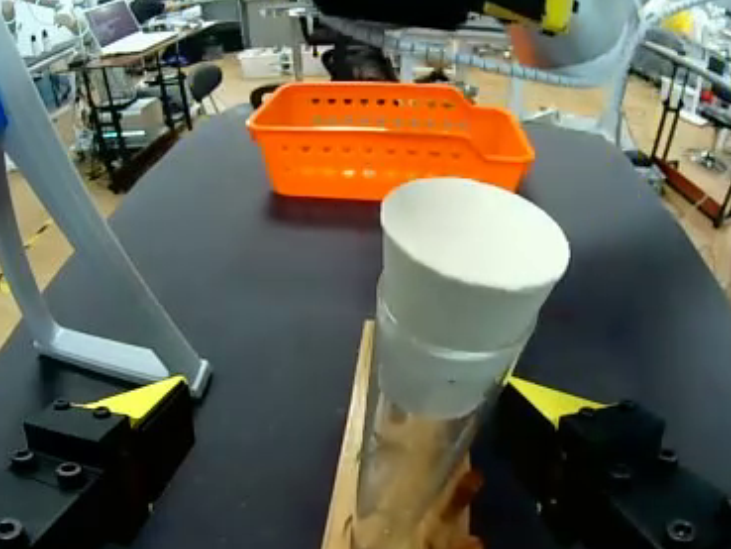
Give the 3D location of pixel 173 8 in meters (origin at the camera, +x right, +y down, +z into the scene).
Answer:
(-2.253, -3.089, 3.843)

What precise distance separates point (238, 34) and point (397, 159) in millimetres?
4946

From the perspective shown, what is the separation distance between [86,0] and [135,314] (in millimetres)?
3124

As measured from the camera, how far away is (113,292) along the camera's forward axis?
0.669 ft

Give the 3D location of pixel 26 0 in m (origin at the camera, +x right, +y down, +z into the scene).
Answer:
(-1.955, -1.524, 1.425)

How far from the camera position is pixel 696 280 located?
1.112 feet

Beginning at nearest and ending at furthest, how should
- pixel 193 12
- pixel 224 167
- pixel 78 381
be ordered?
pixel 78 381 < pixel 224 167 < pixel 193 12

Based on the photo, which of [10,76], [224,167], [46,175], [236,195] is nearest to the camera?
[10,76]

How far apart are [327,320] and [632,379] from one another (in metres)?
0.24

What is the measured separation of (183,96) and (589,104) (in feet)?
10.23

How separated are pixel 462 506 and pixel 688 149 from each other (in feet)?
11.54

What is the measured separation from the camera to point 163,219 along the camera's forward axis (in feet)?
1.38

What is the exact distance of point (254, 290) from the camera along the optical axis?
344mm

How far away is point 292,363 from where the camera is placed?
0.954 feet

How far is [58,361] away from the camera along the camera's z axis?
27.5cm

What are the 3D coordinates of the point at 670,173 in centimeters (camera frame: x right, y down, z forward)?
(181.6, -53.5, 195.5)

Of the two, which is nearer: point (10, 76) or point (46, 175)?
point (10, 76)

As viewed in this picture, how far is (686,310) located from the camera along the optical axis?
311 millimetres

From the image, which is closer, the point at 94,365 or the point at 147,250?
the point at 94,365

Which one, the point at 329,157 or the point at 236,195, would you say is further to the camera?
the point at 236,195

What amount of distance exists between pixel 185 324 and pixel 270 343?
0.07 m

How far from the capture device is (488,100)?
2849 mm

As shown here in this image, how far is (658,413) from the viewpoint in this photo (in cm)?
24.1
